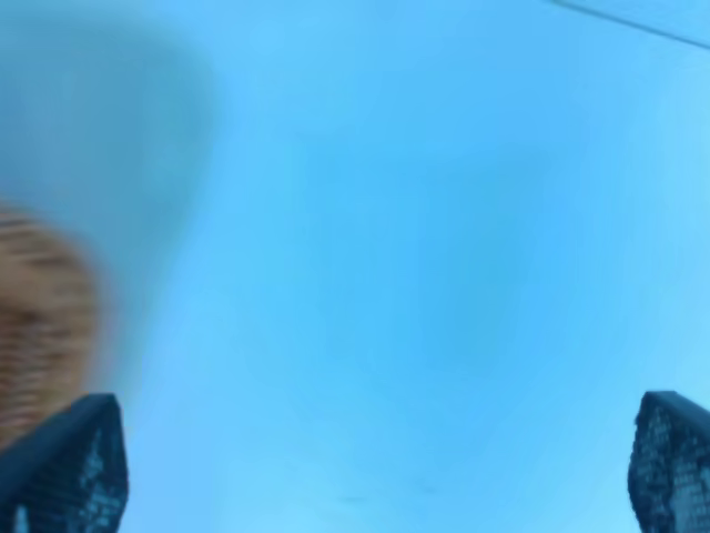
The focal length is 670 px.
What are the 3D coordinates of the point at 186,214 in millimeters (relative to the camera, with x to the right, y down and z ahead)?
(-80, -25, 318)

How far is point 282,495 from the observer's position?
0.317 m

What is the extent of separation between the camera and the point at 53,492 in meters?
0.103

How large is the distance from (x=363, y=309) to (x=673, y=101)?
0.571ft

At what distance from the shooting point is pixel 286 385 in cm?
31.7

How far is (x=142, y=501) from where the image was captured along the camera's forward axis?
31.7 cm

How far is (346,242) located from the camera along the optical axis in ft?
1.041

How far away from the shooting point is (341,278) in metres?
0.317

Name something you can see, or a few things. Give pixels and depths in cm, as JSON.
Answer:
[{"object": "basket", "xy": [39, 322], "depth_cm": 29.1}]

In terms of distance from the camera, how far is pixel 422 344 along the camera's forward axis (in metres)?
0.317

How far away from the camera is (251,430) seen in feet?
1.040

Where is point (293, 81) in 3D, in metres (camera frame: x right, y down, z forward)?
(-0.030, -0.087, 0.318)

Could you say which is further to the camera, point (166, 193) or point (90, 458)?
point (166, 193)

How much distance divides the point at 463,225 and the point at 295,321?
9.1 cm

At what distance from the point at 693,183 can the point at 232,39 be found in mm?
225

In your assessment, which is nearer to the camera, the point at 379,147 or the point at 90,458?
the point at 90,458

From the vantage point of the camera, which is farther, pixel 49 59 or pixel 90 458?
pixel 49 59

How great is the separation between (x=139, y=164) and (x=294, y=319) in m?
0.102
